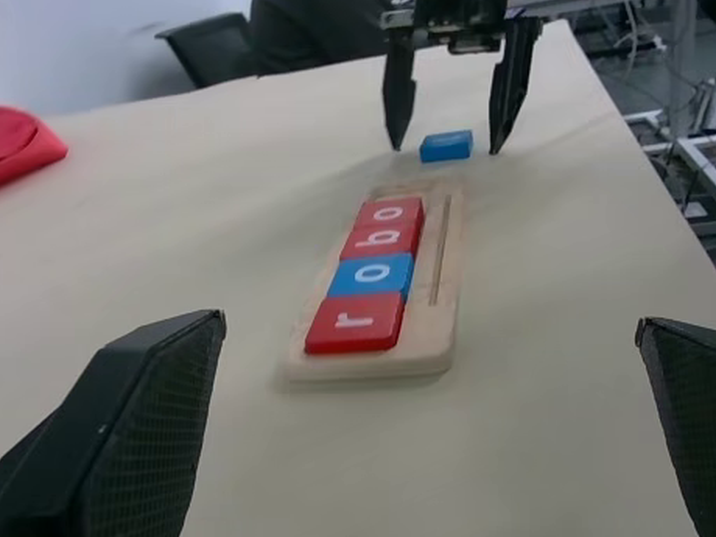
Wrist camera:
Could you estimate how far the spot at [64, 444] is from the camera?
2.5 inches
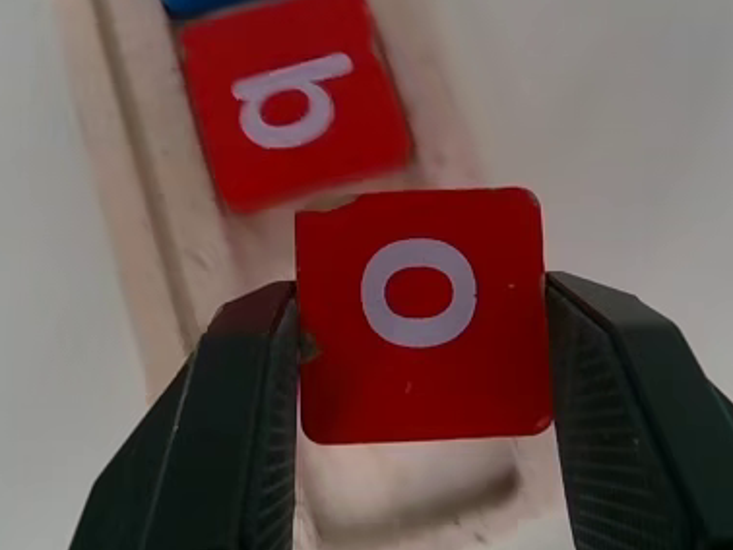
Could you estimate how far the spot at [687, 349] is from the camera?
2.9 inches
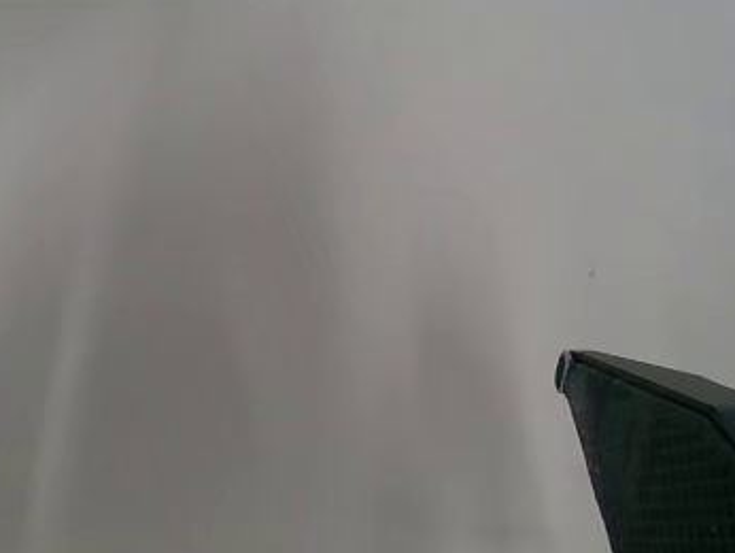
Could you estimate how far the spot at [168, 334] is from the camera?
6.6 inches
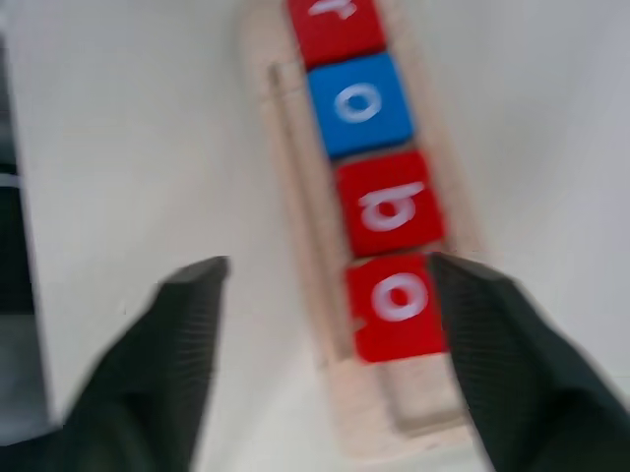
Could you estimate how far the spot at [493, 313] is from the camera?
2.8 inches
